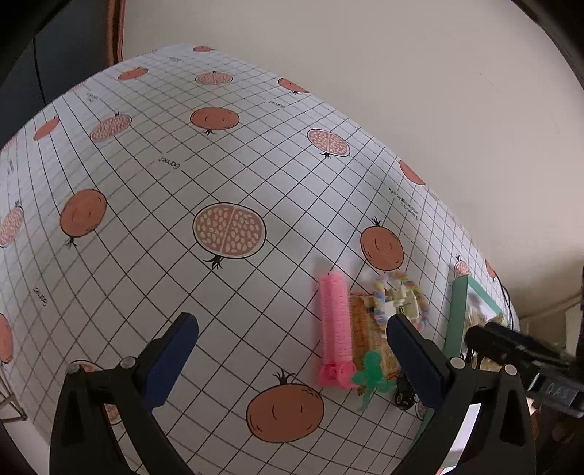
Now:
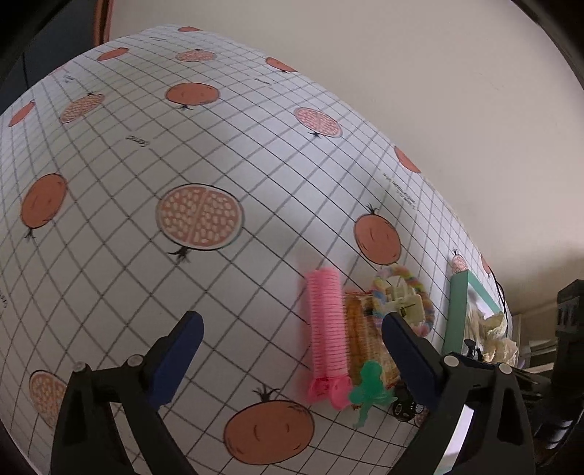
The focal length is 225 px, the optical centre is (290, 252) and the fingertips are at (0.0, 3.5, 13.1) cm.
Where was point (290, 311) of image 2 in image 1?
[305, 308]
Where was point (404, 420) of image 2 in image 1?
[404, 408]
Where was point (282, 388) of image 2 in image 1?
[297, 373]
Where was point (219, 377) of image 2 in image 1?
[245, 363]
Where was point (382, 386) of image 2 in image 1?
[382, 373]
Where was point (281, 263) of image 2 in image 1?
[298, 269]
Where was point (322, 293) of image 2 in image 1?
[331, 294]
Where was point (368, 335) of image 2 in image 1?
[370, 329]
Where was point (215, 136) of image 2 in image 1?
[238, 159]
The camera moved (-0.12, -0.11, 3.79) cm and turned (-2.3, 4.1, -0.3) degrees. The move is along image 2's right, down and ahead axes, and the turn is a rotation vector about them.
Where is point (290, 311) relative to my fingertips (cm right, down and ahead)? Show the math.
In image 1: (305, 308)
Lens distortion: too large to triangulate
Depth ≈ 17.0 cm
Right of the camera = (x - centre x) × depth / focal length = (290 - 290) × 17.0 / 225 = 0.0 cm
Down from the camera = (y - centre y) × depth / focal length = (311 - 252) × 17.0 / 225 = 4.5 cm
From the fingertips = (right, down, depth) - fingertips = (0.0, 4.5, 17.0) - (0.0, 3.5, 13.1) = (0.0, 1.0, 3.9) cm
If I closed now, would that point be between the fingertips? no
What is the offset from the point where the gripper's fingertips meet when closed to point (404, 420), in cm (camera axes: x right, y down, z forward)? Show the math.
In image 1: (404, 408)
Lens distortion: too large to triangulate
Depth ≈ 15.0 cm
Right of the camera ≈ 11.0 cm
Down from the camera ≈ 16.0 cm
From the fingertips = (right, down, depth) - fingertips = (11.0, 16.0, 15.0) - (0.0, 3.5, 13.1) = (11.0, 12.5, 1.9) cm
If I closed now, would that point be between the fingertips? no
